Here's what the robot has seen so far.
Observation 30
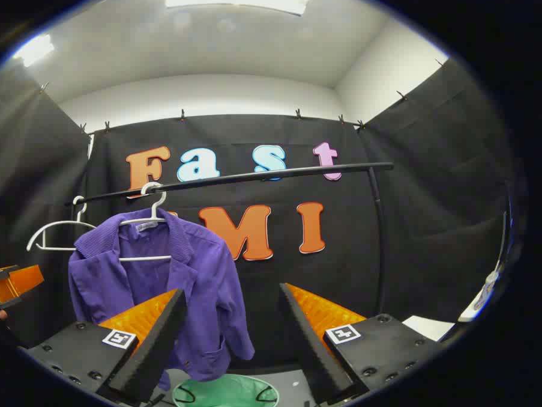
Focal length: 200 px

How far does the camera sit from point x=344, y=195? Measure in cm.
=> Around 121.2 centimetres
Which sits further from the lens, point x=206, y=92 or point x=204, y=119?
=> Point x=206, y=92
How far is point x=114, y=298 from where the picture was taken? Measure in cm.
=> Around 25.4 centimetres
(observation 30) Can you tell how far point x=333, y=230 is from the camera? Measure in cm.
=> Around 114.6 centimetres
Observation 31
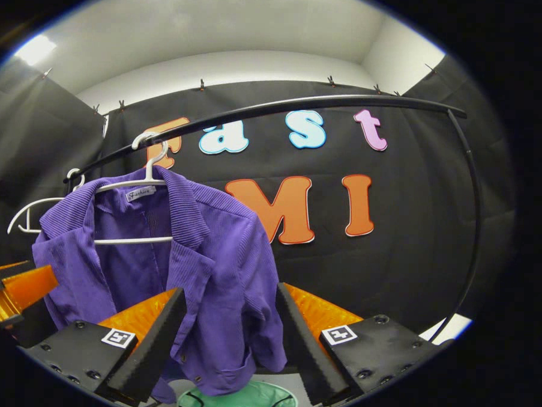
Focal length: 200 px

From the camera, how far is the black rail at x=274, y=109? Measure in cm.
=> Around 22.5 centimetres
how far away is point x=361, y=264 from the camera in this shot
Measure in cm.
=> Around 86.2 centimetres
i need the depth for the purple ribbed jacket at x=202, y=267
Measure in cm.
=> Around 27.5 centimetres
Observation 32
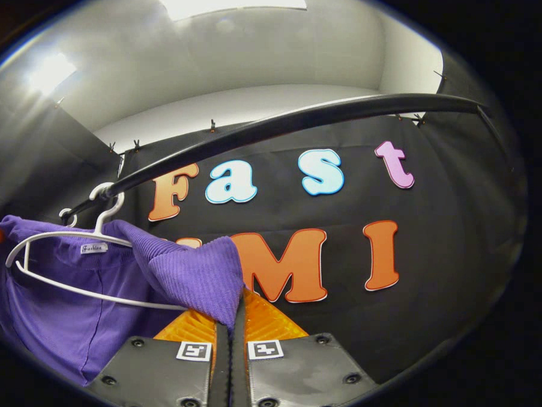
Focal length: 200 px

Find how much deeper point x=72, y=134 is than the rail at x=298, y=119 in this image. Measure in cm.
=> Around 43.8 centimetres
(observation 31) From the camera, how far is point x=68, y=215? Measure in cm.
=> Around 15.7 centimetres
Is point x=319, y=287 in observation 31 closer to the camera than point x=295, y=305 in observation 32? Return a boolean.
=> False
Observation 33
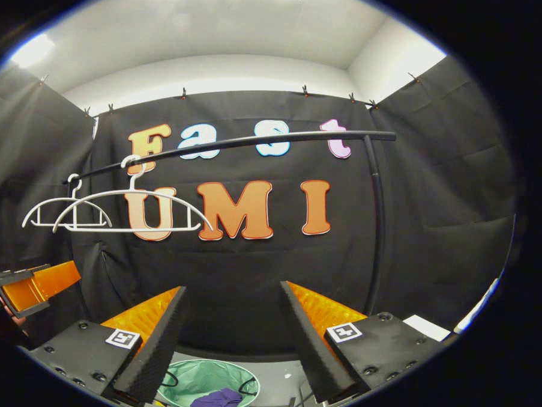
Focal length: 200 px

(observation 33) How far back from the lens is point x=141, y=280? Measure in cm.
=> Around 87.4 centimetres
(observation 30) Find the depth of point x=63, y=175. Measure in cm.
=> Around 59.2 centimetres
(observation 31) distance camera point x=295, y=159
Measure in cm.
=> Around 88.6 centimetres
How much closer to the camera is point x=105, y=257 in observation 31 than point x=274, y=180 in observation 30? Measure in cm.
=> 90.3 centimetres
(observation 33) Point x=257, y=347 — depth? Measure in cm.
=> Around 90.9 centimetres
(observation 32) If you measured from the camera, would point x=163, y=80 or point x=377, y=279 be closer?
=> Point x=377, y=279
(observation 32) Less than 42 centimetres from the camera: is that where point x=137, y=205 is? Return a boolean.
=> False
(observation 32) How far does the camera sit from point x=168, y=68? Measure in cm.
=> Around 144.8 centimetres
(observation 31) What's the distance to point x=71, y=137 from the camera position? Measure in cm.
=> Around 55.2 centimetres
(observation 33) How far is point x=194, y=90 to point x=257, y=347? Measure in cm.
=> Around 232.6 centimetres
